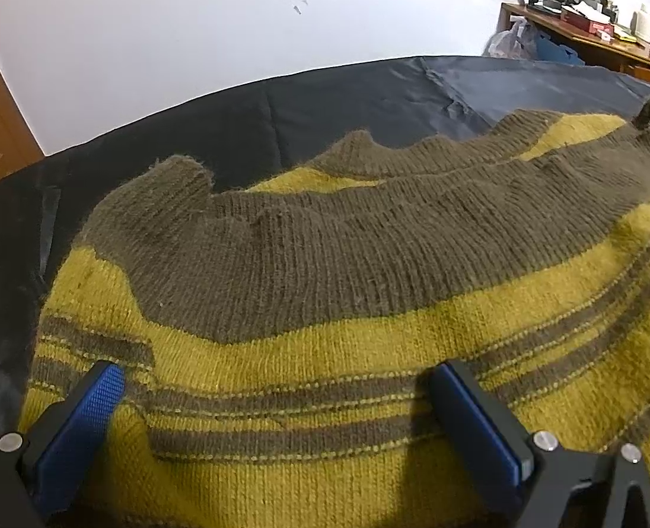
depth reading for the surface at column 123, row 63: 105.0 cm.
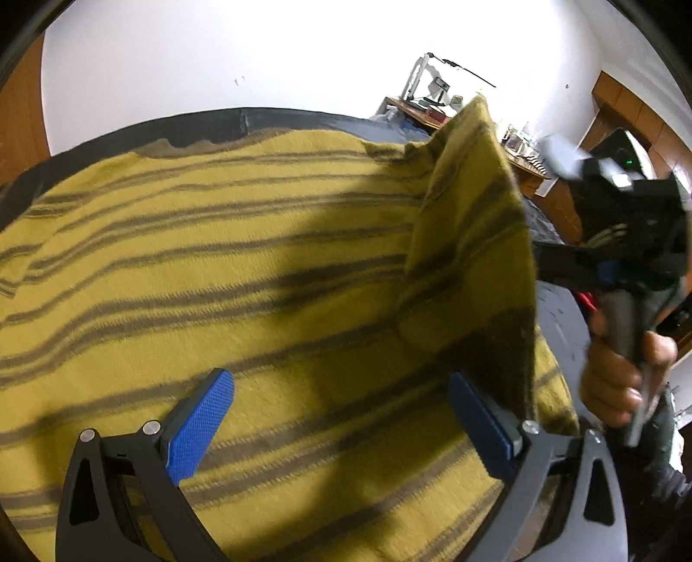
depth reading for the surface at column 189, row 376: 11.4 cm.
